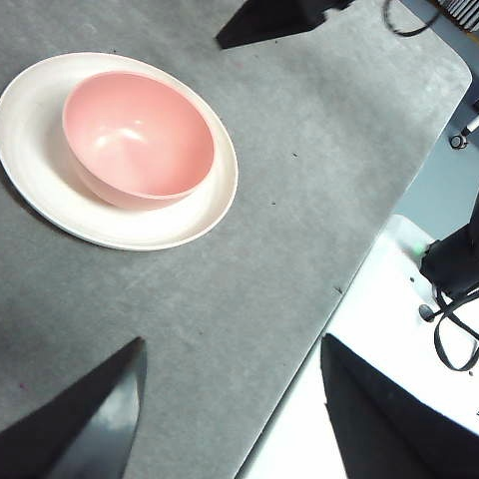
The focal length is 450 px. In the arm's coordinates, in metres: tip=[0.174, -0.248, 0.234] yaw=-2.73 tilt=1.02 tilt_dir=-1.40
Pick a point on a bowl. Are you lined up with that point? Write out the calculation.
Bowl: at (140, 140)
Where the gripper would land if it went straight down: (113, 471)
Gap right in the picture ~ -0.021 m, after correcting for the viewing angle (in raw pixels, the point is right of the landing spot)
Gap up in the picture ~ 0.266 m
Picture right, in the arm's axes = (cos(yaw), sin(yaw)) = (cos(-2.73), sin(-2.73)) = (-0.916, -0.400)
Picture up, in the arm's axes = (-sin(yaw), cos(yaw)) = (0.400, -0.916)
Move = gap right * picture right + gap up * picture up = -0.021 * (-0.916, -0.400) + 0.266 * (0.400, -0.916) = (0.126, -0.235) m
Goal = tip + move = (0.174, -0.248) + (0.126, -0.235) = (0.300, -0.483) m
Length of the move = sqrt(0.126**2 + (-0.235)**2) = 0.267 m
Lined up (within 0.02 m)? 0.267 >= 0.02, so no
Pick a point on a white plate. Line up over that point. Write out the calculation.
White plate: at (35, 155)
Where the gripper would land if it went straight down: (113, 471)
Gap right in the picture ~ -0.098 m
Gap up in the picture ~ 0.217 m
Picture right, in the arm's axes = (cos(yaw), sin(yaw)) = (cos(-2.73), sin(-2.73)) = (-0.916, -0.400)
Picture up, in the arm's axes = (-sin(yaw), cos(yaw)) = (0.400, -0.916)
Move = gap right * picture right + gap up * picture up = -0.098 * (-0.916, -0.400) + 0.217 * (0.400, -0.916) = (0.177, -0.160) m
Goal = tip + move = (0.174, -0.248) + (0.177, -0.160) = (0.351, -0.408) m
Length of the move = sqrt(0.177**2 + (-0.160)**2) = 0.239 m
Lined up before moving (within 0.02 m)? 0.239 >= 0.02, so no
